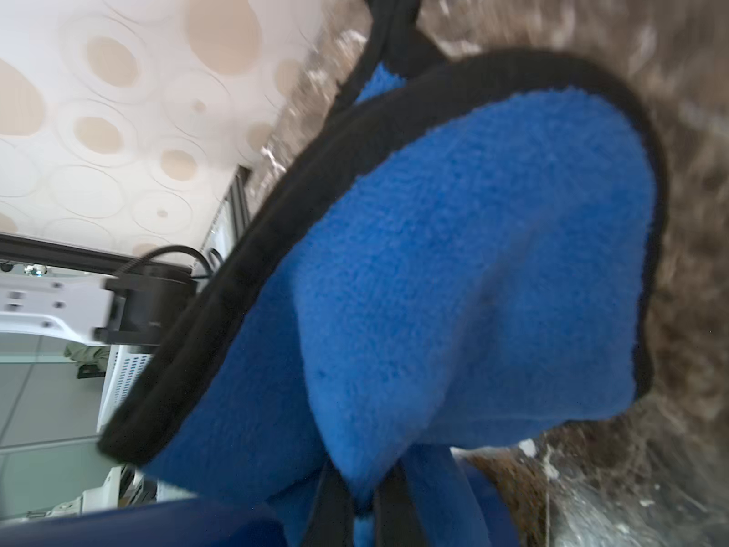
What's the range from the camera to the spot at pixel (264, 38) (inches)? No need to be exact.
18 inches.

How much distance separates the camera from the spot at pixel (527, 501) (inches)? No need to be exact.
6 inches.

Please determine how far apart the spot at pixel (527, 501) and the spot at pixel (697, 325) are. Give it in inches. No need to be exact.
4 inches.

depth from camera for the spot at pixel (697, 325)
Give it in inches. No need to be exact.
5 inches.

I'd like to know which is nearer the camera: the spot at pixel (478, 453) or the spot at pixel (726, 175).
The spot at pixel (726, 175).

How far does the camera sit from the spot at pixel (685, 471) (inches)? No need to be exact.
5 inches.

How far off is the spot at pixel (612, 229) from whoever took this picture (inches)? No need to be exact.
3 inches.

